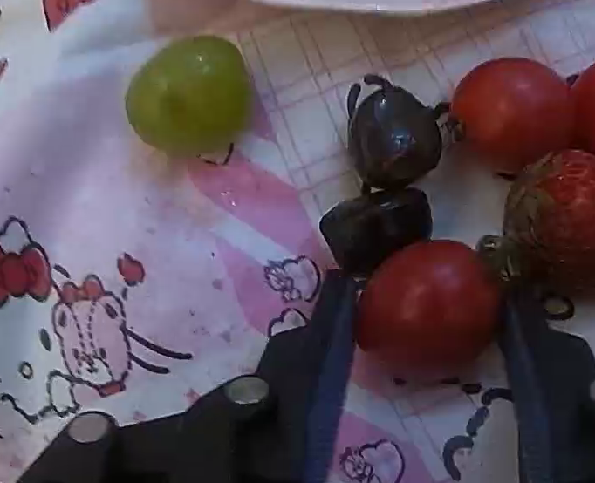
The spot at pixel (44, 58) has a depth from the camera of 142 mm.
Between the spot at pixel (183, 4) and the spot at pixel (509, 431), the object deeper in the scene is the spot at pixel (183, 4).
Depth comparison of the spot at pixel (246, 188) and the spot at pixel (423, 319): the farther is the spot at pixel (246, 188).
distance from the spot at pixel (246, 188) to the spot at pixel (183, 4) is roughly 59 mm
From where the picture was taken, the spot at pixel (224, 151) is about 141 mm away.
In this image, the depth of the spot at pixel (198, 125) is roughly 126 mm.
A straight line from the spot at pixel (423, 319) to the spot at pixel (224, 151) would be 70 mm long.
